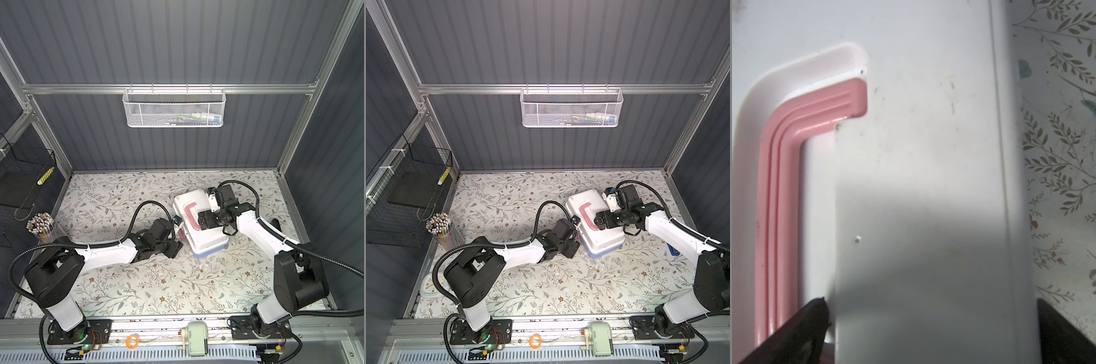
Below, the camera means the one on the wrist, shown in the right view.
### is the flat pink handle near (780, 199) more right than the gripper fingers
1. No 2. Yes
1.

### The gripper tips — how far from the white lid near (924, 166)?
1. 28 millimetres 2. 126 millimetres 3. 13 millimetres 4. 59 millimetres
4.

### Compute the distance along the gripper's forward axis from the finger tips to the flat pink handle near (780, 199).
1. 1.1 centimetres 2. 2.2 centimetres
2.

